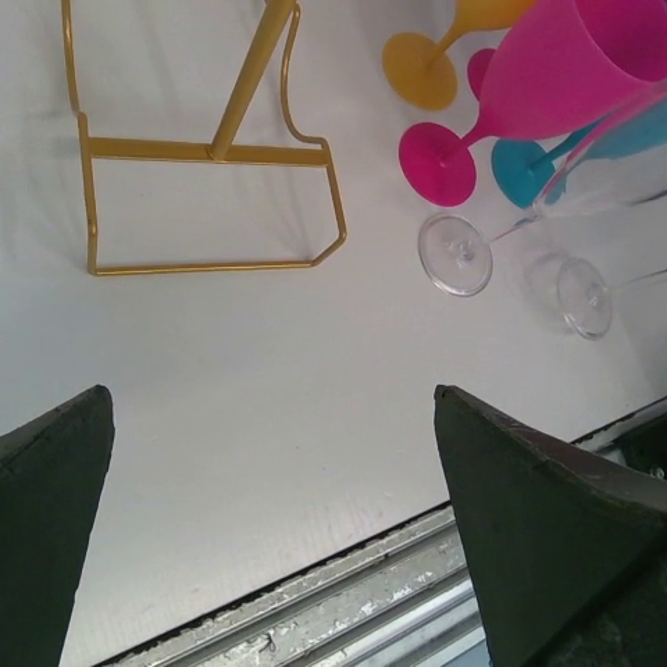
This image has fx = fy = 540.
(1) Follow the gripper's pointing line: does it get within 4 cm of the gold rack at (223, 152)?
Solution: no
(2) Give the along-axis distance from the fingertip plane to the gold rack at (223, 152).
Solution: 19.5 cm
